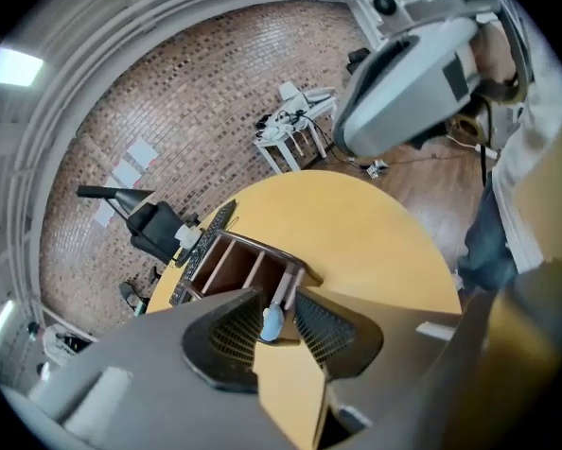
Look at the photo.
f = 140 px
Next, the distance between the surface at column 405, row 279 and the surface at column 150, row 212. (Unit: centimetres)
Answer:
Around 166.1 centimeters, point to point.
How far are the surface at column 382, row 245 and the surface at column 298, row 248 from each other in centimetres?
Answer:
Somewhere around 15.0 centimeters.
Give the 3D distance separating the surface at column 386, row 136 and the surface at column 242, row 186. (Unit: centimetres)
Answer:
Straight line: 179.4 centimeters.
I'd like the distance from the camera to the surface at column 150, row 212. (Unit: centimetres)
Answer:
It's about 105.1 centimeters away.
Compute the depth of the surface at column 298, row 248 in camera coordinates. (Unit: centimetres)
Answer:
I'd say 28.1 centimeters.
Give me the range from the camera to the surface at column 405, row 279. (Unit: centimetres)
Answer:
I'd say 14.7 centimeters.
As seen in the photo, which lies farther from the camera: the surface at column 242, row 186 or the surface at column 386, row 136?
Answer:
It's the surface at column 242, row 186.
